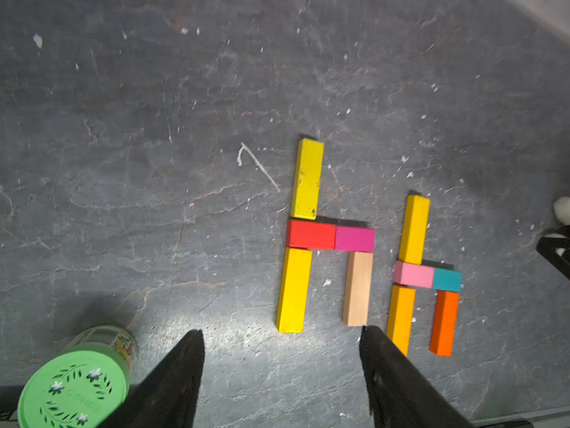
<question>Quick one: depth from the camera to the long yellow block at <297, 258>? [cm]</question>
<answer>28.1 centimetres, roughly.</answer>
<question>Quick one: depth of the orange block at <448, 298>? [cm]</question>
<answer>36.3 centimetres, roughly.</answer>
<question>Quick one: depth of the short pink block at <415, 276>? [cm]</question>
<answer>33.9 centimetres, roughly.</answer>
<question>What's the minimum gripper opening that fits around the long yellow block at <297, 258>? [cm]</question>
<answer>Around 3.2 centimetres, I'd say.</answer>
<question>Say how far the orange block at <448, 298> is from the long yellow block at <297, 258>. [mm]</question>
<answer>Best guess: 256 millimetres.</answer>
